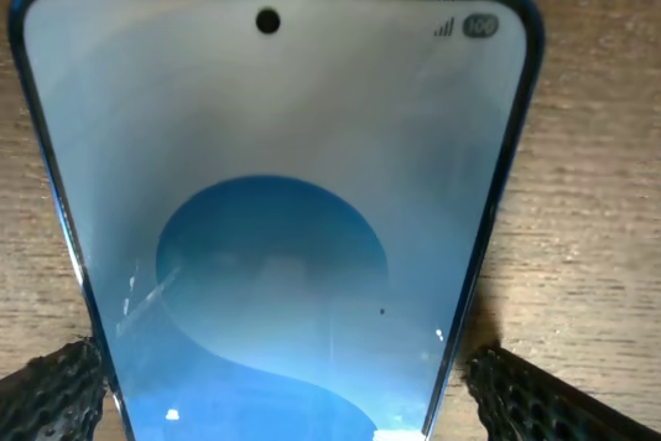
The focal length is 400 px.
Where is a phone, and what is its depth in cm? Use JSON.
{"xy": [279, 135], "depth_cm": 6.8}
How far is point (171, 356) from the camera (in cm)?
9.1
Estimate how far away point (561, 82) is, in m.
0.066
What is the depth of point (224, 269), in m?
0.080
